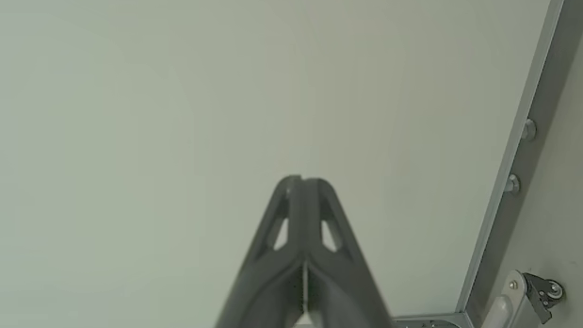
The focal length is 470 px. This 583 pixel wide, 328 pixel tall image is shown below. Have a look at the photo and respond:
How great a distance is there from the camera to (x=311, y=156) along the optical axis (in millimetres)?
729

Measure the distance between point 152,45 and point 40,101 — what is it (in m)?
0.176

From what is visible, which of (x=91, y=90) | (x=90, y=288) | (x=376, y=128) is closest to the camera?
(x=91, y=90)

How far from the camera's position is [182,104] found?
661 mm

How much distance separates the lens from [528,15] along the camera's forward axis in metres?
0.633

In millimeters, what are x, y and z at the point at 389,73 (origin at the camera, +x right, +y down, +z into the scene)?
(142, -131, 663)

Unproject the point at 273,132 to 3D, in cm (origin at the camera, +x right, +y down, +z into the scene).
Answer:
(-2.6, -4.8, 69.9)

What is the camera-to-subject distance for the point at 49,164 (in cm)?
67.9

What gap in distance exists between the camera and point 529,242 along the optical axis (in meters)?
0.820

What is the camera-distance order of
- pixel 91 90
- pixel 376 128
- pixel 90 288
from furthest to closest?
pixel 90 288 > pixel 376 128 > pixel 91 90

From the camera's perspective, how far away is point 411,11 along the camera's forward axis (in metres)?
0.619

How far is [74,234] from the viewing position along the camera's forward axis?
0.749 m

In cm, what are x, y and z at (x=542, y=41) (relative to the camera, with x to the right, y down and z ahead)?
(36.2, -17.6, 65.7)

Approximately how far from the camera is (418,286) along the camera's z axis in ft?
2.958

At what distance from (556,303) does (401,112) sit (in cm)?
38.8

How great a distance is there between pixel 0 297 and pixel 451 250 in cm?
81.3

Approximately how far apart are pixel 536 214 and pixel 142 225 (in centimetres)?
66.9

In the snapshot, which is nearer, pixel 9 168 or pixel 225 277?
pixel 9 168

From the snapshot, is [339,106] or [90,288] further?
[90,288]

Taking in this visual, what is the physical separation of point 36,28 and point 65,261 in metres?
0.394

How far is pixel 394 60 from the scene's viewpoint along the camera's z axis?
25.76 inches

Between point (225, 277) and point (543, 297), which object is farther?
point (225, 277)

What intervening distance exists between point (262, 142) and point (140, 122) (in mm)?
181
